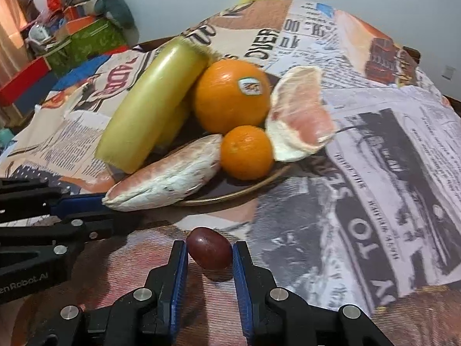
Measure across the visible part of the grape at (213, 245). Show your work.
Actual span ≈ 2.0 cm
Opposite edges: (197, 264), (222, 235)
Span in the image = sqrt((222 - 197)^2 + (264 - 235)^2) = 38 px
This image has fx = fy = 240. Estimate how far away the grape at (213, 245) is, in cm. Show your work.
Distance from the camera = focal length * actual span / span in the image = 240 * 2.0 / 38 = 12.6 cm
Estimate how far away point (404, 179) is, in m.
0.147
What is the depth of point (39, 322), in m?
0.121
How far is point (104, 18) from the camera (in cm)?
121.8
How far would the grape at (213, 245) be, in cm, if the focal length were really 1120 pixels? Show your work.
Distance from the camera = focal length * actual span / span in the image = 1120 * 2.0 / 38 = 58.9 cm
